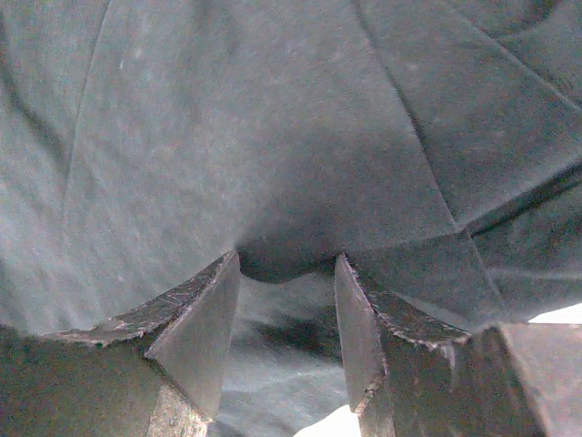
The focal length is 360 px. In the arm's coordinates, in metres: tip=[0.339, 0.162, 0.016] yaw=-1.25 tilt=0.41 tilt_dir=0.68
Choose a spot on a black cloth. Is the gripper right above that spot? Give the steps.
Black cloth: pixel (401, 134)
Spot straight below the gripper: (285, 261)
Gap right in the image ≈ 0.040 m
Gap up in the image ≈ 0.054 m
Image right, in the arm's axes = (cos(yaw), sin(yaw)) = (cos(-1.25), sin(-1.25)) = (0.315, -0.949)
Image up, in the arm's axes = (-sin(yaw), cos(yaw)) = (0.949, 0.315)
Move = gap right × image right + gap up × image up = 0.040 × (0.315, -0.949) + 0.054 × (0.949, 0.315) = (0.064, -0.021) m
Goal = tip + move = (0.339, 0.162) + (0.064, -0.021) = (0.403, 0.141) m
Length of the move = √(0.064² + (-0.021)²) = 0.067 m
Lined up (within 0.02 m)? 0.067 ≥ 0.02, so no
